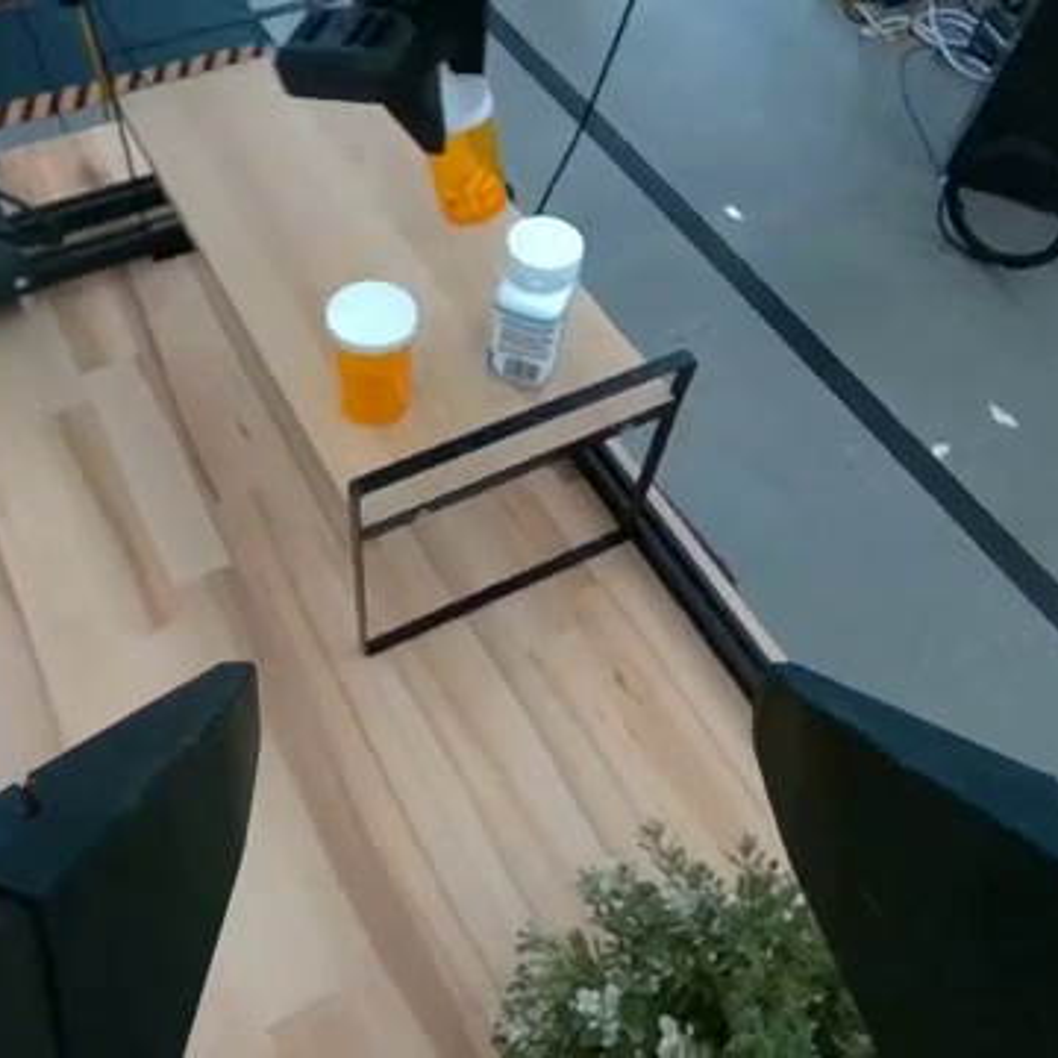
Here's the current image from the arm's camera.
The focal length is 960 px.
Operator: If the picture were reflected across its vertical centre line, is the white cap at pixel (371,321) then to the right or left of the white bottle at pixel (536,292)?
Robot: Right.
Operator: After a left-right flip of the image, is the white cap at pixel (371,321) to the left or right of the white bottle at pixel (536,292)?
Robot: Right.
